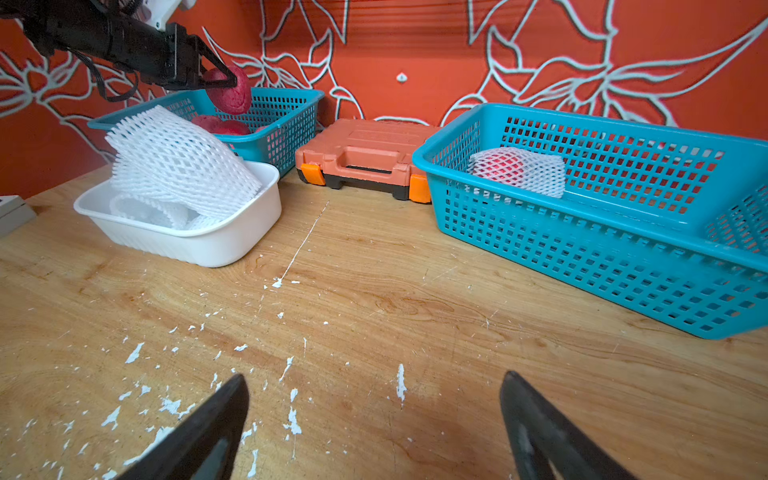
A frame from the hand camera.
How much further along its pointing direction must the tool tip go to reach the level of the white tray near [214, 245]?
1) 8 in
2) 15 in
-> 1
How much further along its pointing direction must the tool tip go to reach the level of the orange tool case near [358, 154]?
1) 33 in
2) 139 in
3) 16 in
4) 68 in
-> 3
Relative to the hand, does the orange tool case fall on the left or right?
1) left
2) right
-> 1
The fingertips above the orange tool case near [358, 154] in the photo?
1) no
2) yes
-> 1
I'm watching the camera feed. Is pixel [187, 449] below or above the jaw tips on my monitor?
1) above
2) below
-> 2
